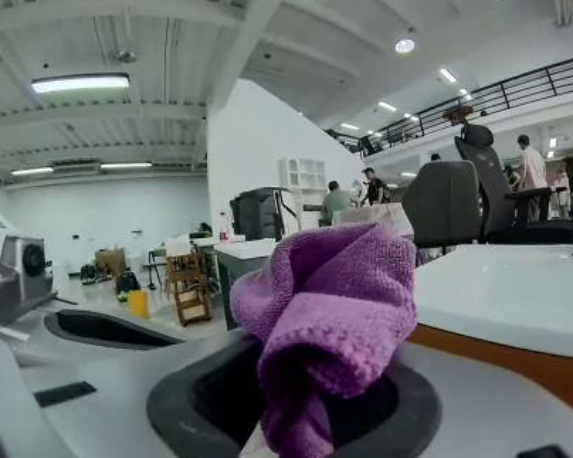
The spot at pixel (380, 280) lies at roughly 7.3 centimetres from the camera.
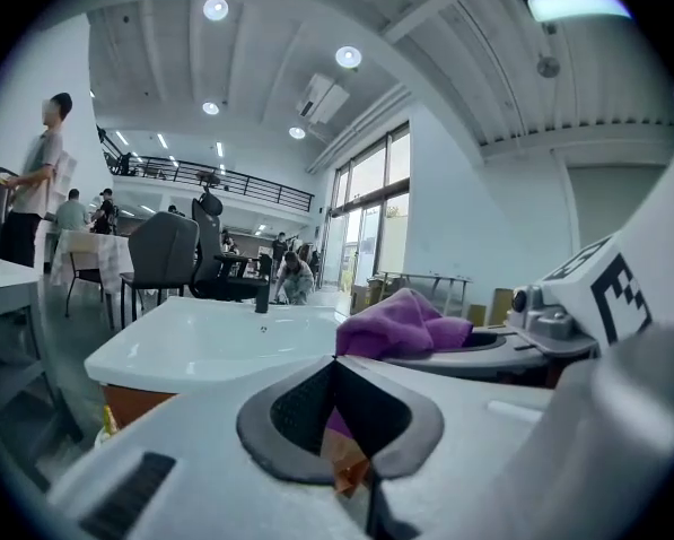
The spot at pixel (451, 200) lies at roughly 219.6 centimetres from the camera.
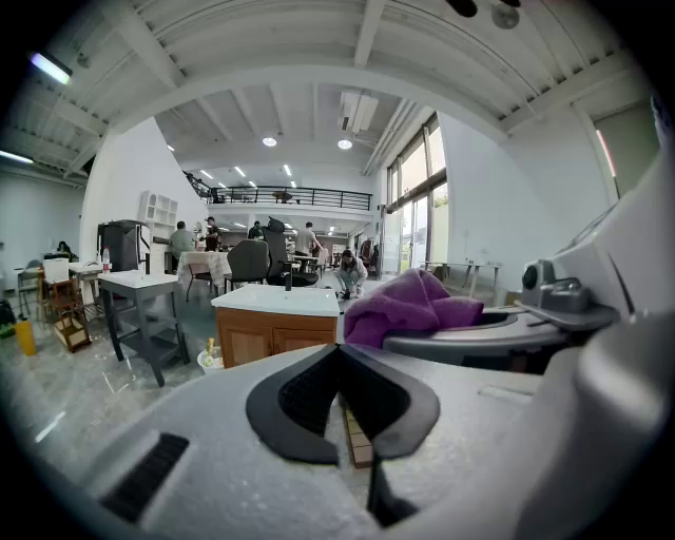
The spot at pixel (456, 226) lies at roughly 224.1 centimetres from the camera.
